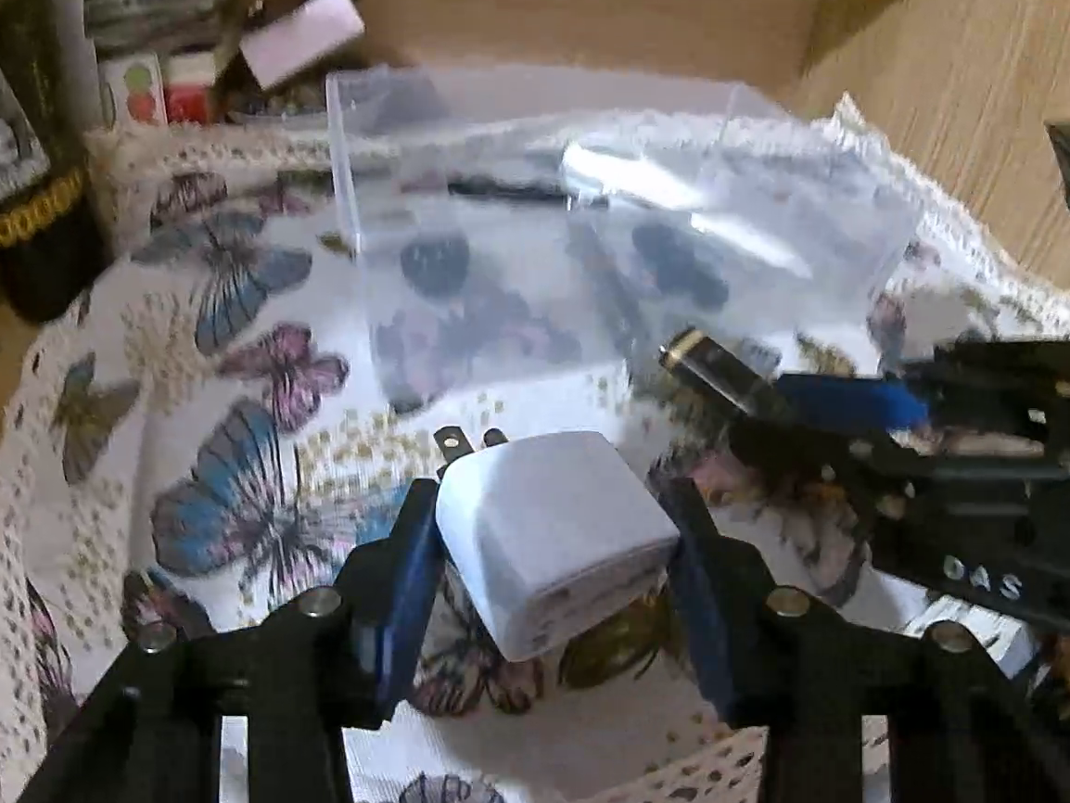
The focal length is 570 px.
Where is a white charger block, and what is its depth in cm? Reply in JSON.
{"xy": [552, 530], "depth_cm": 9.3}
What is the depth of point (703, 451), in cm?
20.4
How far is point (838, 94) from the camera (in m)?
0.458
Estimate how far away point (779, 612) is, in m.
0.071
